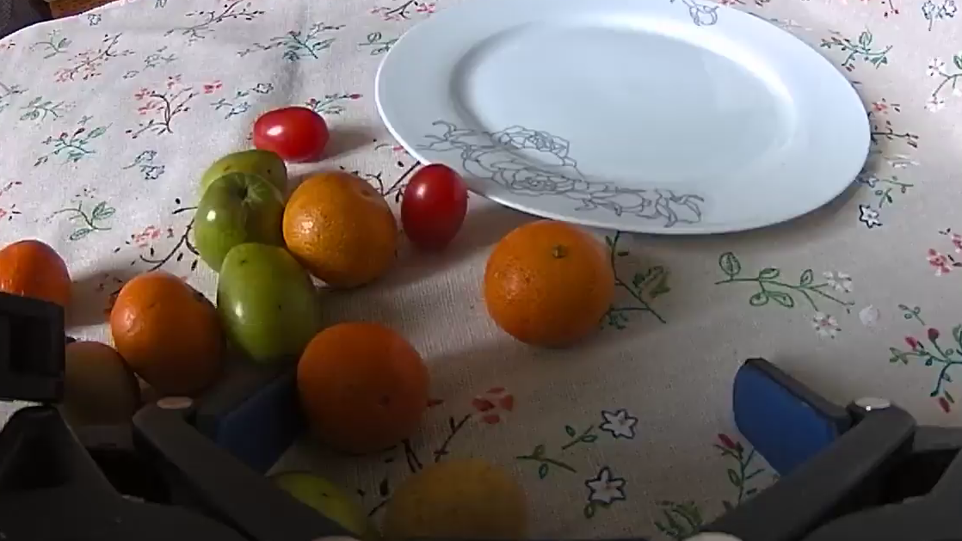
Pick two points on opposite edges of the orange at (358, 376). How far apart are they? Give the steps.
True size ≈ 3.1 cm
Opposite edges: (335, 324), (391, 447)
Apparent size = √((391 - 335)² + (447 - 324)²) = 135 px
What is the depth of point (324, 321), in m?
0.172
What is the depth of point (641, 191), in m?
0.205
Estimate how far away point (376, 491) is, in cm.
13.3
